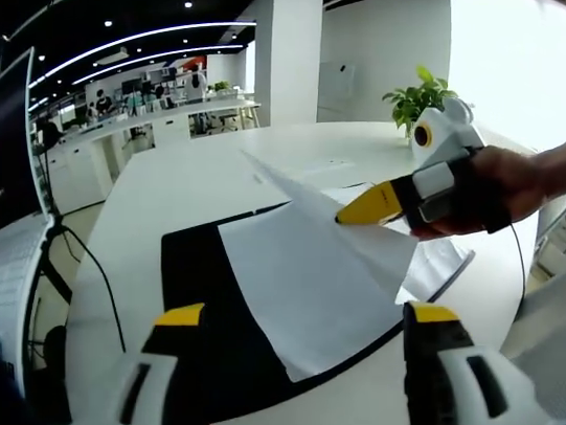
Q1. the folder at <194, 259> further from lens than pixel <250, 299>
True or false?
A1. true

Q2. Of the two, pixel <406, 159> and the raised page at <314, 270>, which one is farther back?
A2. Pixel <406, 159> is the more distant one.

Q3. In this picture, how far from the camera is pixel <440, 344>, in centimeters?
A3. Estimated at 5.7 cm.

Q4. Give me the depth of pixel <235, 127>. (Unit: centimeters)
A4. Its depth is about 388.8 cm.

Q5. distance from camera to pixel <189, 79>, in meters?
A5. I'd estimate 3.561 m.

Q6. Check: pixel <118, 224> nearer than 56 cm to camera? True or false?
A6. true

